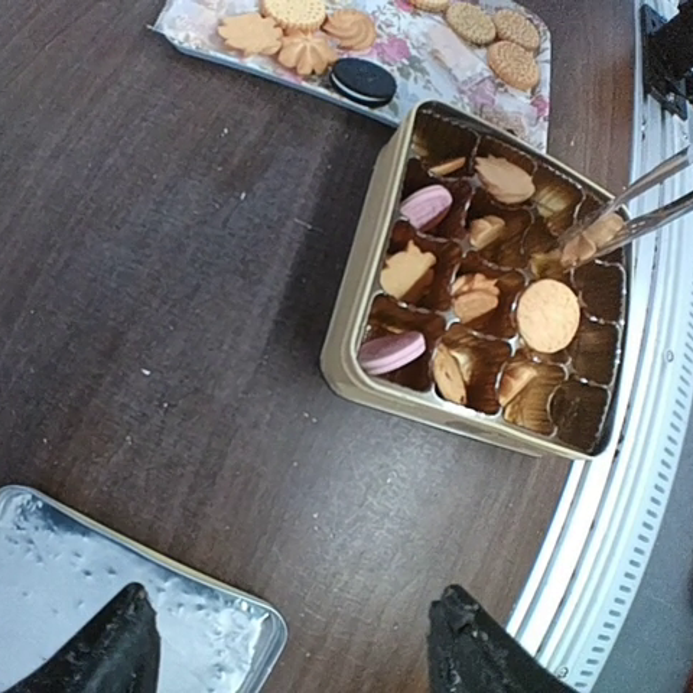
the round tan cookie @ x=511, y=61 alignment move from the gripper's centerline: Right 18.3 cm, then up 18.2 cm.
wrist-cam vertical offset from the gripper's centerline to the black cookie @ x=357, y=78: Up 14.1 cm.
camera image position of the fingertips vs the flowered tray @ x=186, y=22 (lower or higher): Lower.
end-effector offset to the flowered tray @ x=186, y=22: Left 7.4 cm, then up 18.6 cm, then forward 28.3 cm.
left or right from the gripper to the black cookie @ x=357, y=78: Right.
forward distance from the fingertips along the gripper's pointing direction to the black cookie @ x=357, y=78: 27.2 cm.
